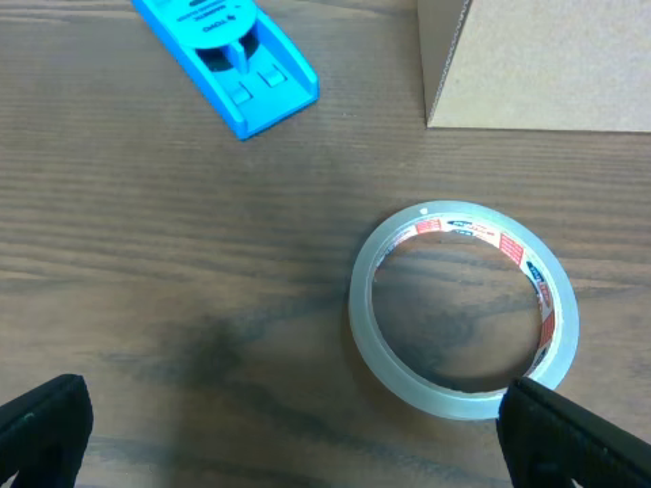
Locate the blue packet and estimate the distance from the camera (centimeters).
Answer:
[227,60], 24.7 centimeters

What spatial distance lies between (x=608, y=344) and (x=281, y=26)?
0.245 meters

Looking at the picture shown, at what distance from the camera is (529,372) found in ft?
0.591

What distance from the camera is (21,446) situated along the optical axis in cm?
7.1

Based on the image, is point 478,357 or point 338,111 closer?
point 478,357

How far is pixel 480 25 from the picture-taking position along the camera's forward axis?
0.181 m

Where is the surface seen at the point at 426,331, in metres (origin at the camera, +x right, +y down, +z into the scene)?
(0.043, 0.037, 0.192)

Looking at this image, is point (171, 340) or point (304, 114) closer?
point (171, 340)

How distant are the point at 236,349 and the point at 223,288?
2.9cm

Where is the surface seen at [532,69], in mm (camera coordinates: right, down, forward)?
(92, -78, 203)

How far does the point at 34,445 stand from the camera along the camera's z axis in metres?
0.075

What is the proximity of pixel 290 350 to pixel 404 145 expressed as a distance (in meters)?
0.122

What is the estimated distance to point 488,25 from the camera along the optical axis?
18.1 centimetres

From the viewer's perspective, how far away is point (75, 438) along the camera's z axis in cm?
9.1

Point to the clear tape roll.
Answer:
[459,222]

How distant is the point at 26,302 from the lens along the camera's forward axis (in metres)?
0.193

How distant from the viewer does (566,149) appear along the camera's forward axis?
9.25 inches

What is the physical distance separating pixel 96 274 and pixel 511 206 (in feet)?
0.661
